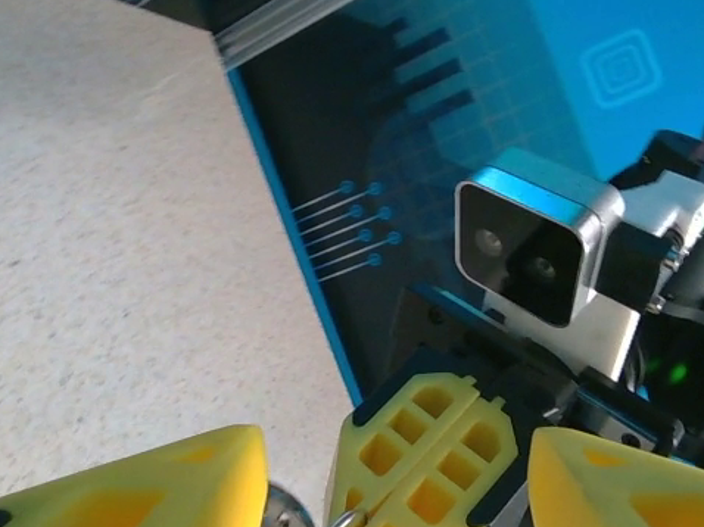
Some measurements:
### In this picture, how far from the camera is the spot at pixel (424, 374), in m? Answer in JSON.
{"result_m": 0.182}

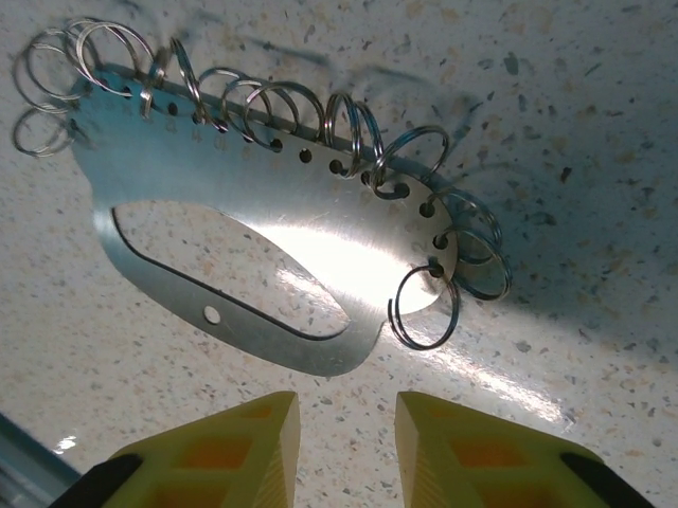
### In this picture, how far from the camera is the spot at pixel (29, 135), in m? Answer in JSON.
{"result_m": 0.168}

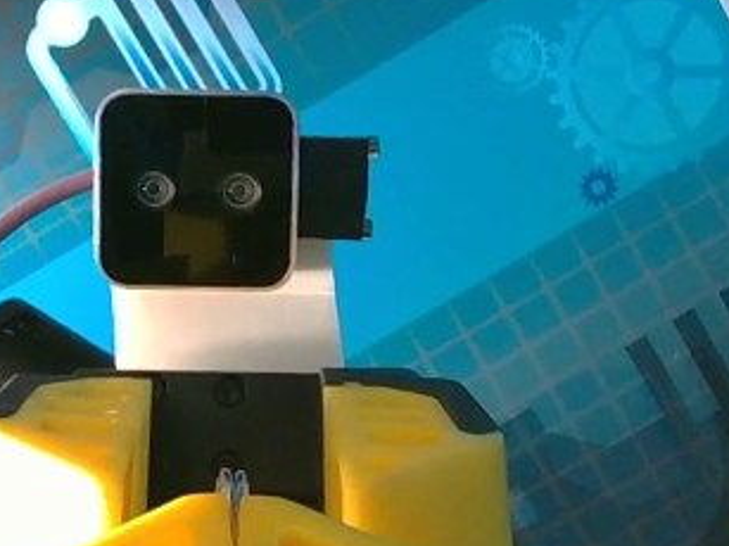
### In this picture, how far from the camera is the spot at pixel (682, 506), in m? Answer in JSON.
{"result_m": 0.819}

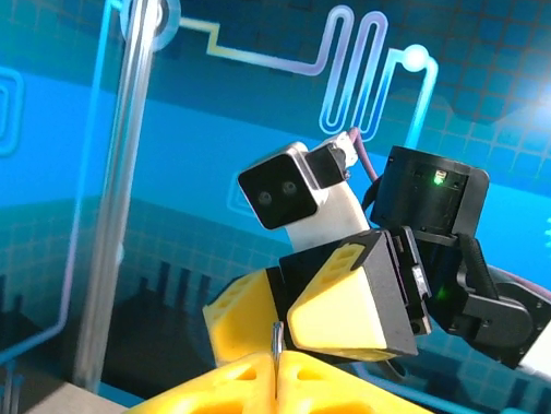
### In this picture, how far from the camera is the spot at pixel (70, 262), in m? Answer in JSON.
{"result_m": 0.762}

